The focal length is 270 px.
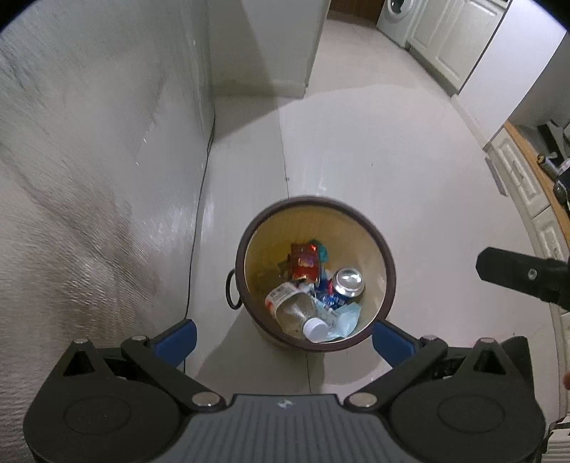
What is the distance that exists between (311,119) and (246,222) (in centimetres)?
52.1

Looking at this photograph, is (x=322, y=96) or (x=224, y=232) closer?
(x=224, y=232)

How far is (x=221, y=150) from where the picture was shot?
30.48 inches

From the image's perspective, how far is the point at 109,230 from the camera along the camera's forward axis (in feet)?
0.74

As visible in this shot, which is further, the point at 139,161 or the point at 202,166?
the point at 202,166

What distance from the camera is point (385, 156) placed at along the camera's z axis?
0.88m

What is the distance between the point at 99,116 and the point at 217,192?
1.780 ft

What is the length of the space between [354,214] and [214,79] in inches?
32.42

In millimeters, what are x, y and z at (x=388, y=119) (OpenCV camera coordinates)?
(461, -625, 995)

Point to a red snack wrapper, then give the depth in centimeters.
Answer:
[304,263], 49.7 centimeters

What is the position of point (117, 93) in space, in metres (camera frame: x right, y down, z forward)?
(-0.170, -0.170, 0.191)

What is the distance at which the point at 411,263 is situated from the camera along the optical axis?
2.339 ft

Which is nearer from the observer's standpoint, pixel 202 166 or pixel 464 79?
pixel 202 166

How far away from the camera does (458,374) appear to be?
0.205 feet

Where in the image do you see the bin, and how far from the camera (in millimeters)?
(387, 256), 404 millimeters

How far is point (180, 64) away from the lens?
363mm

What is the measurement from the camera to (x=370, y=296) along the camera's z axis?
1.429 ft

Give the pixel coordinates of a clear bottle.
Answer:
(293, 309)

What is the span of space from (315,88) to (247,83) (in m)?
0.33

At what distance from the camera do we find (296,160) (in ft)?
2.62

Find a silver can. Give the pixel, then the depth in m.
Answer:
[348,282], 0.460 m
